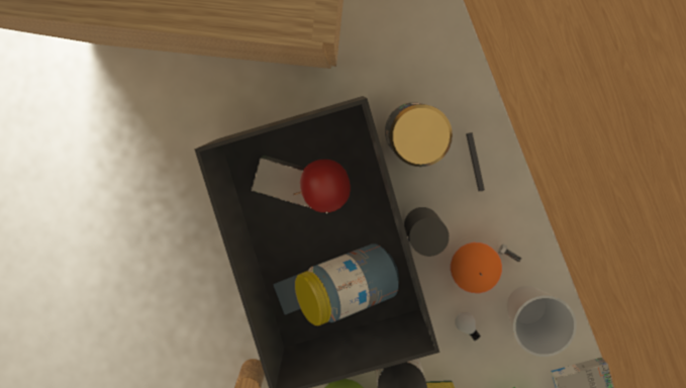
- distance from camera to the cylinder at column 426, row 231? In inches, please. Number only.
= 39.1
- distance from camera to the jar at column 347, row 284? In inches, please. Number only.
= 36.1
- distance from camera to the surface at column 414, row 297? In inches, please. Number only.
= 42.9
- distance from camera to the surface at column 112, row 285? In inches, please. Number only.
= 42.8
